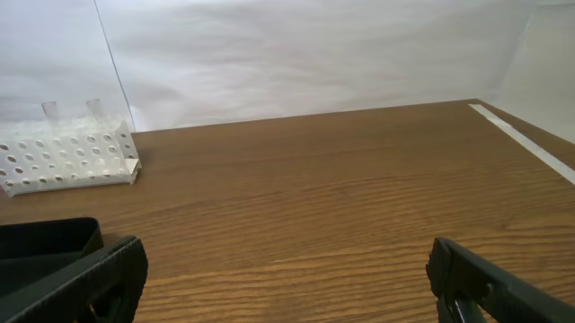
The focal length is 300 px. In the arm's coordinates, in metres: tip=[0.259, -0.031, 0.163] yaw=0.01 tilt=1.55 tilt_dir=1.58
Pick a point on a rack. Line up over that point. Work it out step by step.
Rack: at (66, 154)
Spot straight below the gripper: below the picture
Error right in the picture: about -0.322 m
Error up in the picture: about 0.289 m
Picture right, in the arm's axes = (cos(yaw), sin(yaw)) = (cos(0.01), sin(0.01)) = (1.000, 0.010)
Picture up, in the arm's axes = (-sin(yaw), cos(yaw)) = (-0.010, 1.000)
Move = error right * picture right + error up * picture up = -0.322 * (1.000, 0.010) + 0.289 * (-0.010, 1.000) = (-0.325, 0.286) m
Target = tip + move = (0.259, -0.031) + (-0.325, 0.286) = (-0.066, 0.255) m
Length of the move = sqrt((-0.325)^2 + 0.286^2) = 0.433 m
Lined up before moving (within 0.02 m)? 0.433 >= 0.02, so no
